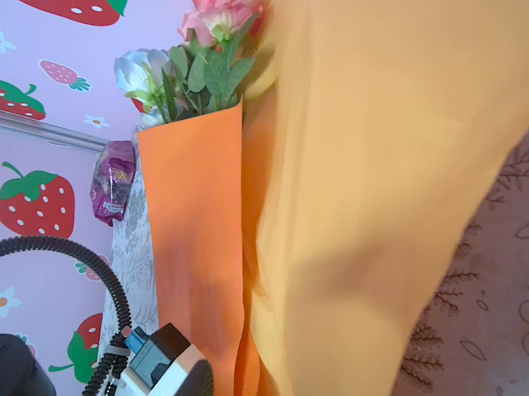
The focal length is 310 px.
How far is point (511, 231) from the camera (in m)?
0.123
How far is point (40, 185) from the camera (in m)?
0.803
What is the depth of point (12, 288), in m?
0.729
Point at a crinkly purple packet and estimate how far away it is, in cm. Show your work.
Location: (116, 162)
Endpoints: (101, 220), (123, 141)
Size in pixels = √((123 - 101)² + (220 - 141)²) = 82 px
Actual size ≈ 18.3 cm
Distance from the camera = focal length × actual size / size in pixels = 310 × 18.3 / 82 = 69.2 cm
